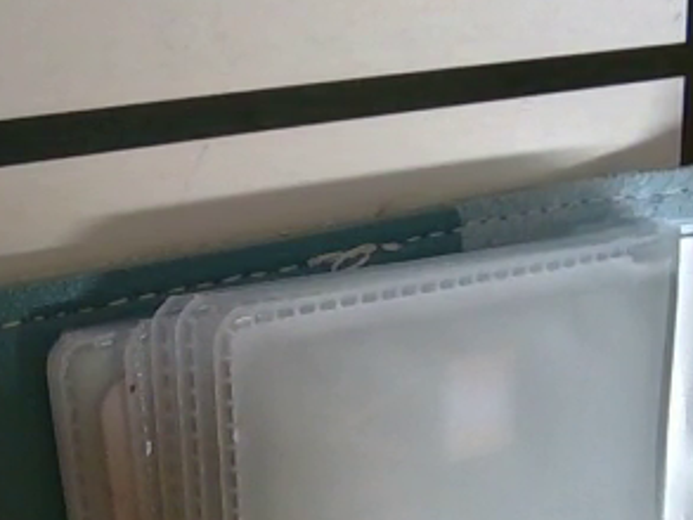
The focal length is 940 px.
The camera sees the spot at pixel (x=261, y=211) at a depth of 9.5 cm.
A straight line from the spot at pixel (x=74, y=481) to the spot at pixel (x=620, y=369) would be 6.1 cm long.
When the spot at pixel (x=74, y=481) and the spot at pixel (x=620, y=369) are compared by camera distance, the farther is the spot at pixel (x=620, y=369).
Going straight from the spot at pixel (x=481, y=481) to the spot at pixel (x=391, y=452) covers 1.3 cm.
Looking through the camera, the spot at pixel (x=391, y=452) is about 9.2 cm away.
